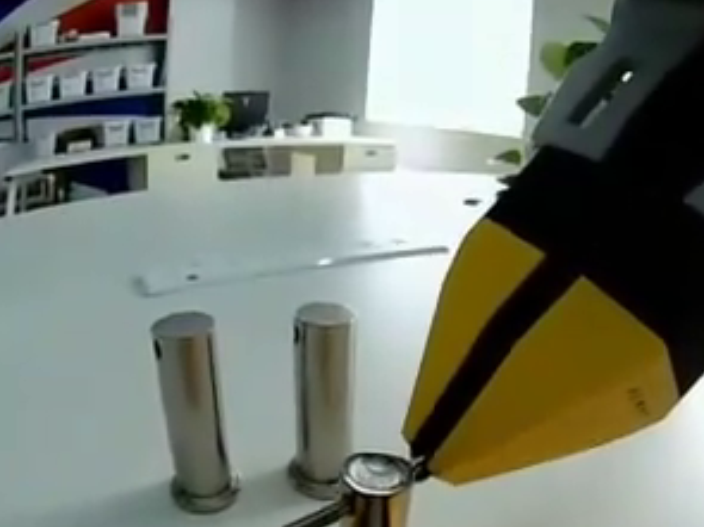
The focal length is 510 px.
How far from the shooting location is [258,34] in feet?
17.417

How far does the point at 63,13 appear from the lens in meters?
4.171

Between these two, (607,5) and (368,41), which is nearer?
(607,5)

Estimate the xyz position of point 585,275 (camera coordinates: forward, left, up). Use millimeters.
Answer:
(81, -40, 0)

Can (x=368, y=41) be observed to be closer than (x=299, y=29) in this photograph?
Yes

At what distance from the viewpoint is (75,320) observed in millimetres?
306

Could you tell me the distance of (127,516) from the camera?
0.144m

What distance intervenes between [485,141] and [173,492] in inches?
139.48

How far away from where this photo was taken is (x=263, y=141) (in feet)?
10.613

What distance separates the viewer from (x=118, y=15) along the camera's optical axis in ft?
14.284

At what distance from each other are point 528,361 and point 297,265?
352mm

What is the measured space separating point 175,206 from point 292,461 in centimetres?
61.3

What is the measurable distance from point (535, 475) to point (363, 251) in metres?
0.323

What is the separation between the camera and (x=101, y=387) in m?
0.226

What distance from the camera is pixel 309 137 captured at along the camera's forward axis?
3.599 meters

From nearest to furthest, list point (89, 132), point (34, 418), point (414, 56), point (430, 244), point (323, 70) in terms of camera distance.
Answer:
point (34, 418)
point (430, 244)
point (414, 56)
point (89, 132)
point (323, 70)

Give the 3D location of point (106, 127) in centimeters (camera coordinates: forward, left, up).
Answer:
(447.5, 236.7, 146.2)

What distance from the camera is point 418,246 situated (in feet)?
1.679

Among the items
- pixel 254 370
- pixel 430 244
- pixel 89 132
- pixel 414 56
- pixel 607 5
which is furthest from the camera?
pixel 89 132

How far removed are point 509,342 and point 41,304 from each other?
1.188 ft

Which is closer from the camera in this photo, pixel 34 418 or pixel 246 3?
pixel 34 418

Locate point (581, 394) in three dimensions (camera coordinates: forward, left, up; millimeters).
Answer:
(72, -36, -19)

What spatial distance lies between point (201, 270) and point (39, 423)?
0.225 meters
